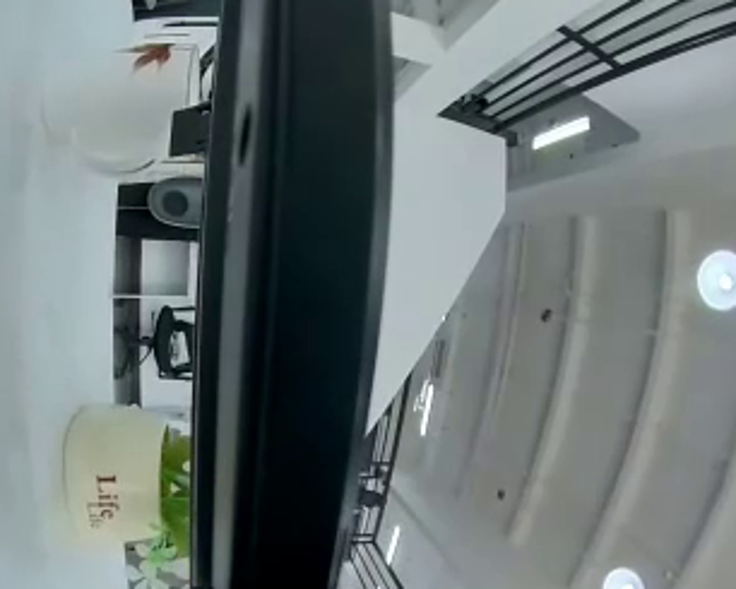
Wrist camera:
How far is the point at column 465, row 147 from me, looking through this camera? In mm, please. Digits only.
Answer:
3666
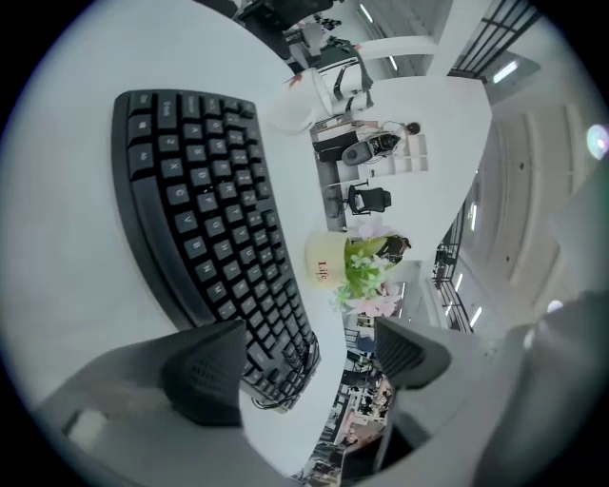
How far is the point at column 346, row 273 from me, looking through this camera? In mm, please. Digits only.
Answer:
277
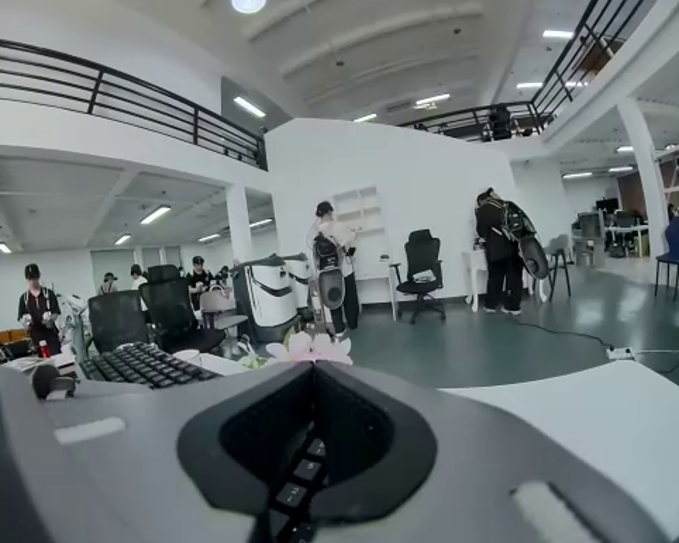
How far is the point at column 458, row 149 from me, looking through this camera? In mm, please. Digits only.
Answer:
2485
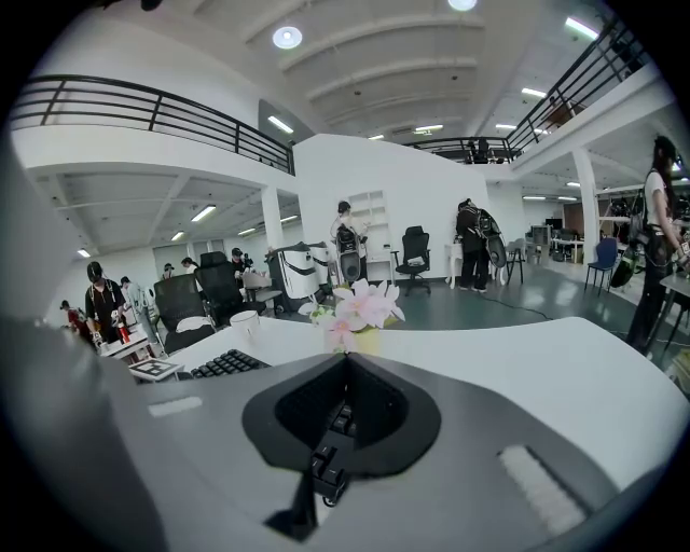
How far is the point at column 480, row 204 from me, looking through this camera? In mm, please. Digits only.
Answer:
2248
